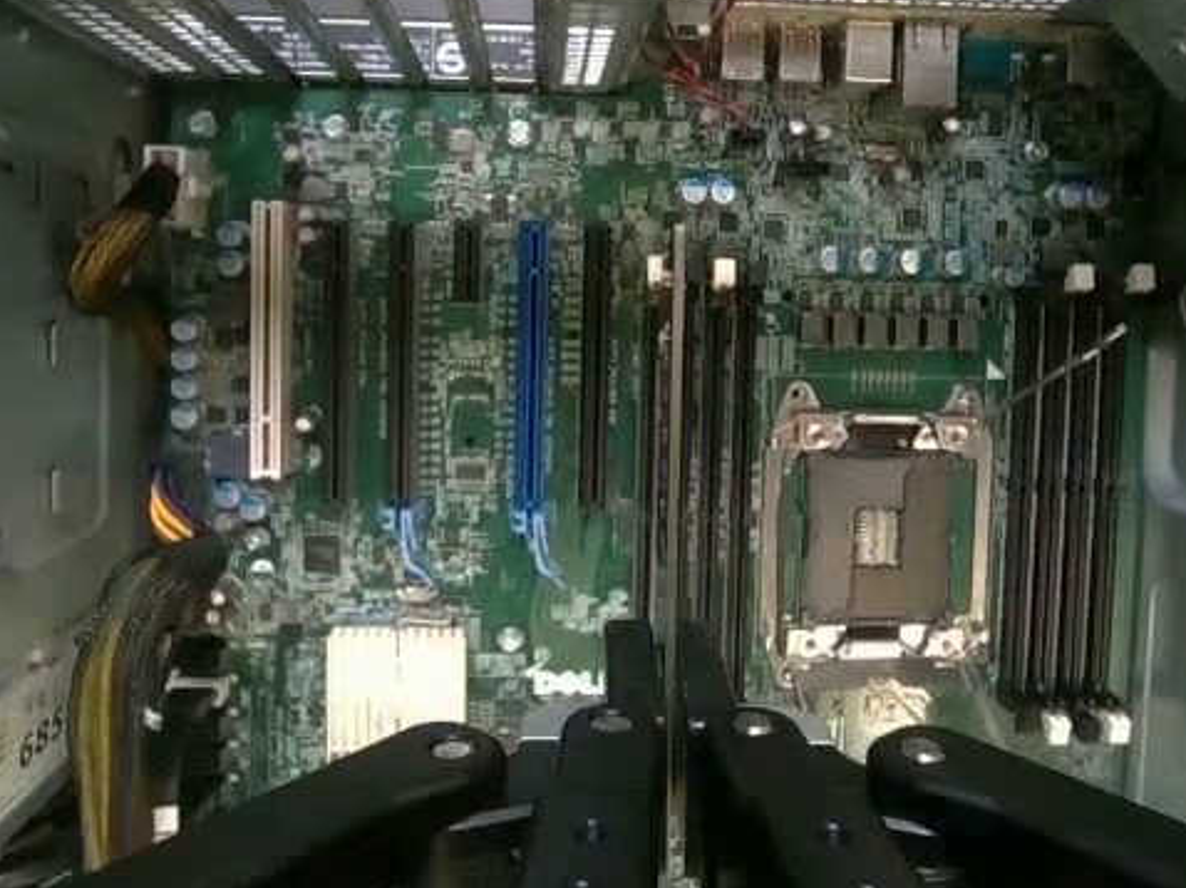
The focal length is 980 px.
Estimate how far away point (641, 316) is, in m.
0.318
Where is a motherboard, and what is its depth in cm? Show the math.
Pixel: (534, 370)
Edge pixels: (167, 422), (1129, 406)
Size in pixels = √((1129 − 167)² + (422 − 406)²) = 962 px
True size ≈ 31.2 cm
Distance = focal length × true size / size in pixels = 980 × 31.2 / 962 = 31.8 cm
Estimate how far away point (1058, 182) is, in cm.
32.3
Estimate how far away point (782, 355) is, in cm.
32.1
